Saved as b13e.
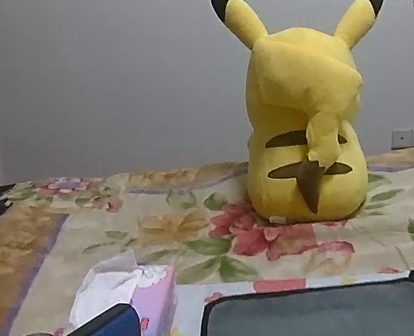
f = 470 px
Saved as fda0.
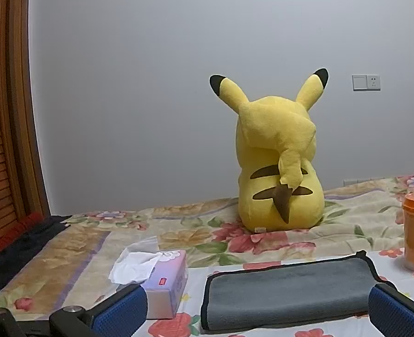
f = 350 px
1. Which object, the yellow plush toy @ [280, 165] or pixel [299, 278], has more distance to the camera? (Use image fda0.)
The yellow plush toy @ [280, 165]
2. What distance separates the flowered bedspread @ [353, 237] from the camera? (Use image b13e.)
79 centimeters
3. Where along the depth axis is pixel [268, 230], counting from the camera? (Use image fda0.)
87 centimeters
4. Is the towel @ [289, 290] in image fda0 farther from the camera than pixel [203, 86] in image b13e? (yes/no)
No
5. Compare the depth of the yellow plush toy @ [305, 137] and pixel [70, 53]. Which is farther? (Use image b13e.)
Pixel [70, 53]
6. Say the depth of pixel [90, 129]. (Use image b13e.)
192 centimeters
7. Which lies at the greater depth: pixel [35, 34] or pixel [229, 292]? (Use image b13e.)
Pixel [35, 34]
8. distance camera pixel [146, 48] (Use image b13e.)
179 centimeters
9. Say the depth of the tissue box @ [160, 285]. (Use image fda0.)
50 centimeters
